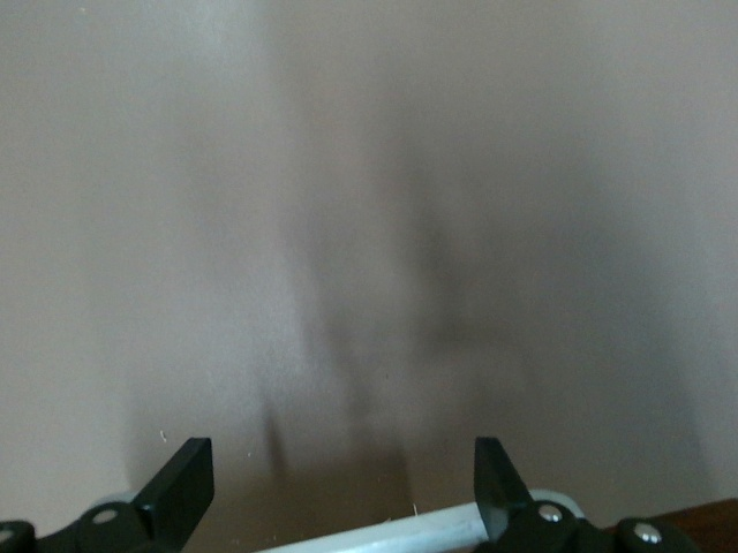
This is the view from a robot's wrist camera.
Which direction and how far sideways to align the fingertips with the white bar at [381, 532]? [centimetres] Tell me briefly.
About 1.4 cm right.
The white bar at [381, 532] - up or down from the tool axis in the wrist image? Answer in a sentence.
Move the hand down.
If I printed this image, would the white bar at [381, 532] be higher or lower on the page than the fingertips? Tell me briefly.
The white bar at [381, 532] is lower in the image.
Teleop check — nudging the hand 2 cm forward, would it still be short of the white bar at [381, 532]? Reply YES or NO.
NO.
